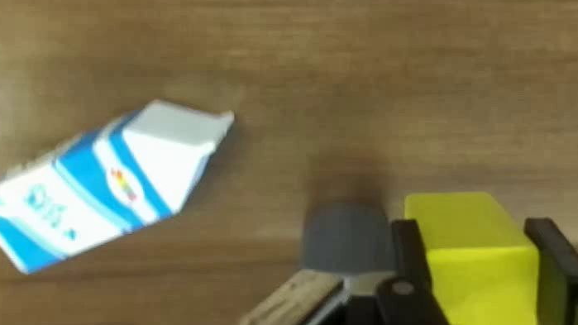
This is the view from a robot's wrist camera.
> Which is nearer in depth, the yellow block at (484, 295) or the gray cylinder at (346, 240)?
The yellow block, by the look of it.
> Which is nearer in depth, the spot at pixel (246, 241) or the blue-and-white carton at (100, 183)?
The blue-and-white carton at (100, 183), by the look of it.
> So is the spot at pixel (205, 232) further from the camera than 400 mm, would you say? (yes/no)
no
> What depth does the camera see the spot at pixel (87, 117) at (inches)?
It's about 11.3 in away.
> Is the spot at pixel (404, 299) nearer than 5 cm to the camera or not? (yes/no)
no
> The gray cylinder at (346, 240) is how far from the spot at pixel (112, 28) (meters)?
It's about 0.131 m.
